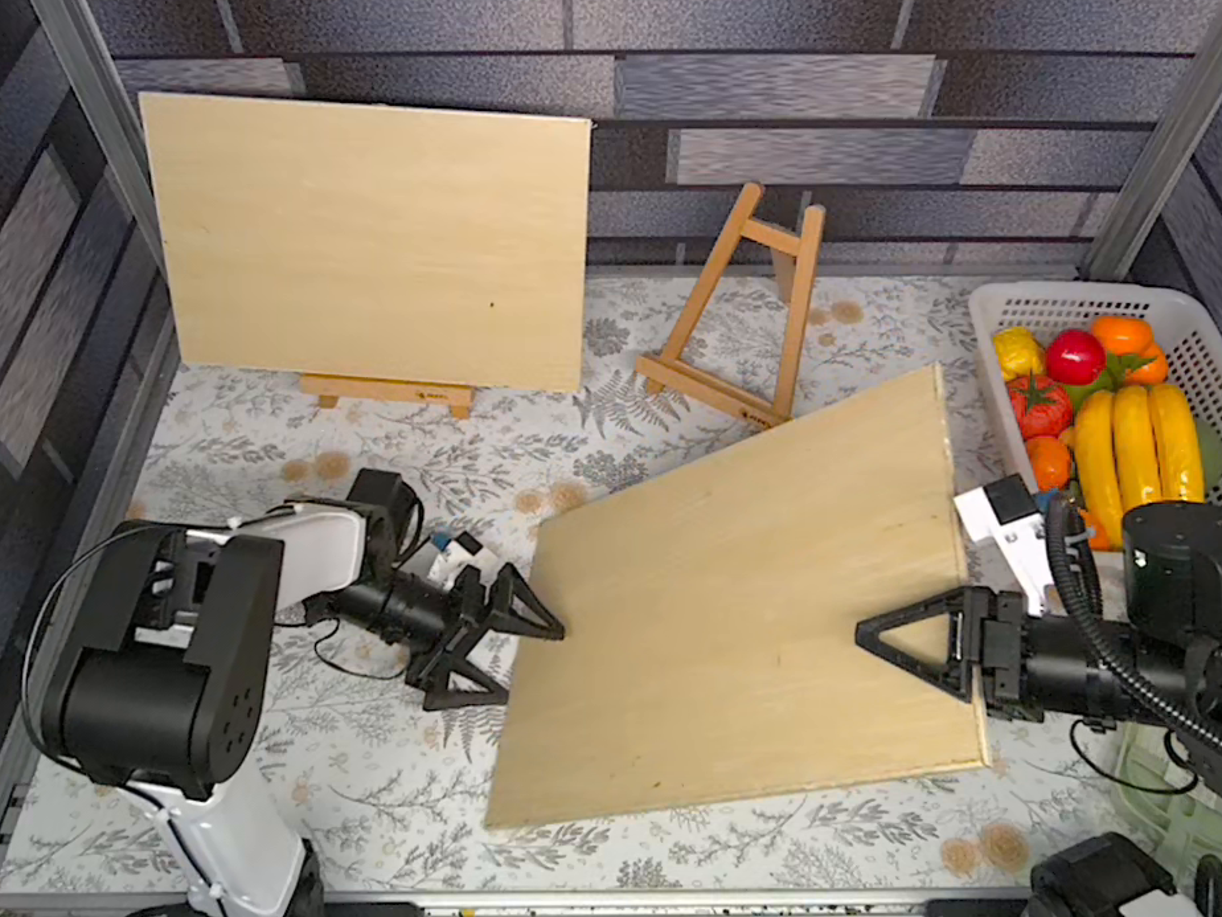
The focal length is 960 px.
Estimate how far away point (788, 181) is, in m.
1.18
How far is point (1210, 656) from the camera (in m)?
0.49
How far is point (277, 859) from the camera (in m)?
0.64
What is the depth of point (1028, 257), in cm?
127.1
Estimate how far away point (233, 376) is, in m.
1.13
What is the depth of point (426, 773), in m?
0.85
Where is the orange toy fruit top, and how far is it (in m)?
(1130, 338), 1.036 m
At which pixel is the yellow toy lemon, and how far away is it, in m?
(1018, 353), 1.050 m
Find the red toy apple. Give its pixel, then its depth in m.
(1075, 357), 1.019 m
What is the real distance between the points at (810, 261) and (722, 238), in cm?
9.4
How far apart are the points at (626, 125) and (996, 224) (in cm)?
50.1
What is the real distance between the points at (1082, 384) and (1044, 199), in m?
0.29
